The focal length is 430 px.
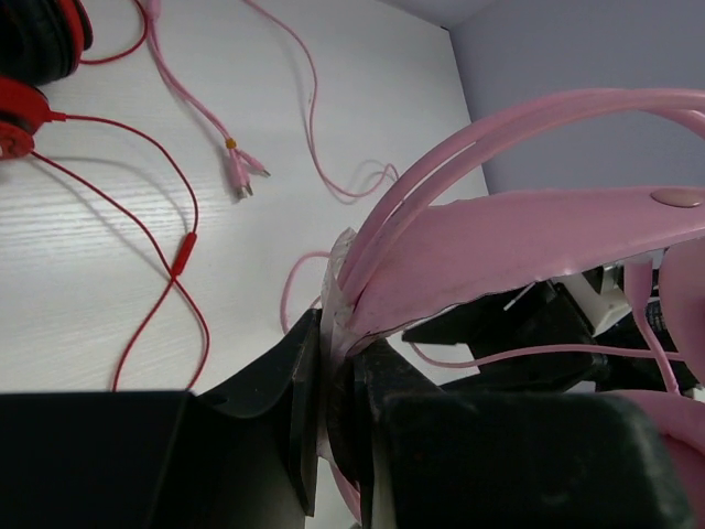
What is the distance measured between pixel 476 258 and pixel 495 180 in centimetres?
84.5

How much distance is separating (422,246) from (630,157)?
0.79m

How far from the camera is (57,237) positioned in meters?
0.33

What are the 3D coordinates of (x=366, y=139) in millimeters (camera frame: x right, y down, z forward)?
(15, -189, 621)

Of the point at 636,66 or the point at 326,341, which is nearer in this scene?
the point at 326,341

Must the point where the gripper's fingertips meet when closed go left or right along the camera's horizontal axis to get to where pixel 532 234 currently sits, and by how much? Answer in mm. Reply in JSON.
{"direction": "right", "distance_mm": 56}

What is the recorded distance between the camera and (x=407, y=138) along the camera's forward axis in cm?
69.9

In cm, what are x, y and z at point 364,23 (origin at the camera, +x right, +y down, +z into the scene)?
(1.3, -38.1, 66.0)

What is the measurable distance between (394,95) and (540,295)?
1.529 ft

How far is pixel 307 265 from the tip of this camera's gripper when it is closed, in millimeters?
359

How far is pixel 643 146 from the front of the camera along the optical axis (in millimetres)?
726

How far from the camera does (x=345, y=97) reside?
0.60 meters

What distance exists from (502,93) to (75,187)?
2.587 ft

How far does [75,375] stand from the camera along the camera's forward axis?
12.64 inches

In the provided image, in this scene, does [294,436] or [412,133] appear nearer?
[294,436]

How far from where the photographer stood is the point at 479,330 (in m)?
0.38

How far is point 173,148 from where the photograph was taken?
1.331ft

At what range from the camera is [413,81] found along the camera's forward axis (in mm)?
741

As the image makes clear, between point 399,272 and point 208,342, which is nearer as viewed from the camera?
point 399,272

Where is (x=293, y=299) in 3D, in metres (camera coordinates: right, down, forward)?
(-0.069, 0.032, 0.482)

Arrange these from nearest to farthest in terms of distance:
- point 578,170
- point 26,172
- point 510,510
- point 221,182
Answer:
point 510,510 < point 26,172 < point 221,182 < point 578,170

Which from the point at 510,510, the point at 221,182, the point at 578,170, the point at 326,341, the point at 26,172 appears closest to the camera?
the point at 510,510

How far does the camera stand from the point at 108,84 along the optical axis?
1.216ft

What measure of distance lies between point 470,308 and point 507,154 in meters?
0.62

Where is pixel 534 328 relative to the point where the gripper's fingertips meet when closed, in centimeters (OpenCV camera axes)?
(14.7, 3.0, 18.9)

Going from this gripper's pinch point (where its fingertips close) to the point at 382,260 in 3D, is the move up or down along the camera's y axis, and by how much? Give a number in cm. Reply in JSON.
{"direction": "up", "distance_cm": 1.9}

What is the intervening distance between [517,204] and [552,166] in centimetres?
78.7
